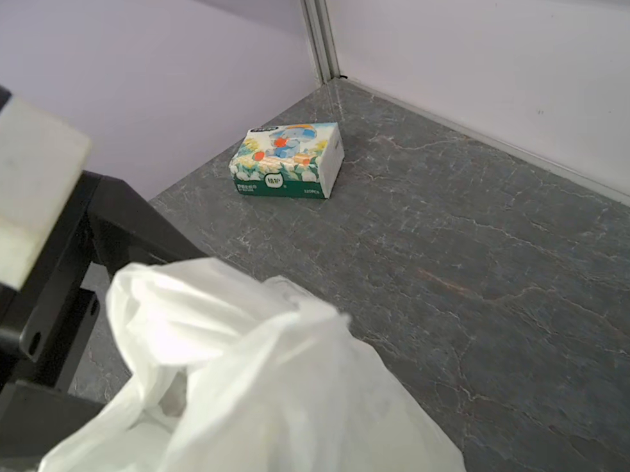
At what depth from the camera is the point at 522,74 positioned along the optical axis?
53.1 centimetres

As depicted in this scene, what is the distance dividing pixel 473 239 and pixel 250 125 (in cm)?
44.3

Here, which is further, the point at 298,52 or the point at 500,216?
the point at 298,52

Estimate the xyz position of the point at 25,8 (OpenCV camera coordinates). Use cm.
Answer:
(-37.6, -27.8, 50.4)

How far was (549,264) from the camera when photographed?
18.06 inches

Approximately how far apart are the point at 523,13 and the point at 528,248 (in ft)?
0.772

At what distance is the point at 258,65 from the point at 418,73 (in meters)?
0.265

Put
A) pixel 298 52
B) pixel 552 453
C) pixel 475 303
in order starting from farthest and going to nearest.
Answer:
pixel 298 52
pixel 475 303
pixel 552 453

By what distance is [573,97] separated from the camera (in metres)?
0.498

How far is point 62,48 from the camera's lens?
547 mm

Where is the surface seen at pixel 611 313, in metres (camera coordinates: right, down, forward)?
(0.251, 0.061, 0.416)

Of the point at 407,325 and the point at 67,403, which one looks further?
the point at 407,325

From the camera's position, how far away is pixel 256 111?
0.768 metres

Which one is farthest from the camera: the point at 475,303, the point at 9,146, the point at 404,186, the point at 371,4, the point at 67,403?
the point at 371,4

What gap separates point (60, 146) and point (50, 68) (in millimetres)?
588

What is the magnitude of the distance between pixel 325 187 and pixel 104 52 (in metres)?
0.370

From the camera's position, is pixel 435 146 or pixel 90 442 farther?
pixel 435 146

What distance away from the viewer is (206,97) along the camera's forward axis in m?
0.702

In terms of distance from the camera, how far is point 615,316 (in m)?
0.414

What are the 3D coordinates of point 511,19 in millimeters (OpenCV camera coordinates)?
(212, -225, 504)

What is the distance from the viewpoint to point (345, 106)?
73.2 cm

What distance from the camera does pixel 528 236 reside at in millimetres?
484

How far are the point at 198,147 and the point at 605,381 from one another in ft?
1.999
